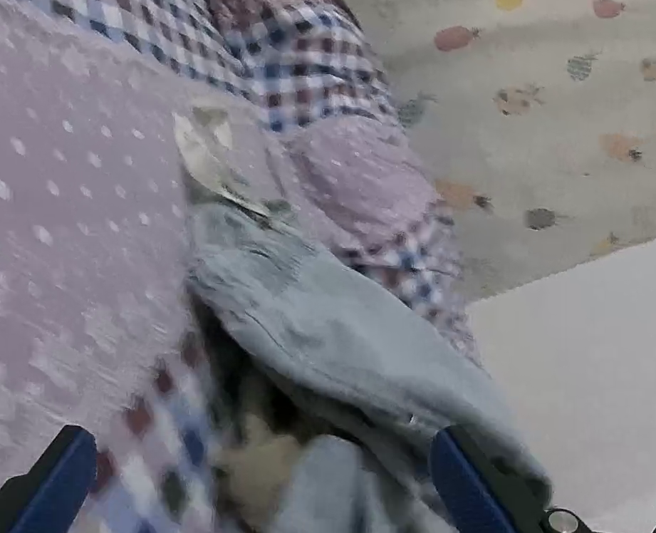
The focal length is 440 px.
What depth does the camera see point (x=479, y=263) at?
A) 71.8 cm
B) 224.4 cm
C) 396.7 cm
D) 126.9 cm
D
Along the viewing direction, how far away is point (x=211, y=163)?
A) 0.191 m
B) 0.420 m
B
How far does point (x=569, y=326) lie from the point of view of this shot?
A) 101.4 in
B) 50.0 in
B
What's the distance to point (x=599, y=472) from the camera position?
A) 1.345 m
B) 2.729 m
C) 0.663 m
A
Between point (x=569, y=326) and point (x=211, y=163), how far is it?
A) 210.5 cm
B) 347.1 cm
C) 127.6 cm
C
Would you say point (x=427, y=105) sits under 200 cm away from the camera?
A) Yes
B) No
A
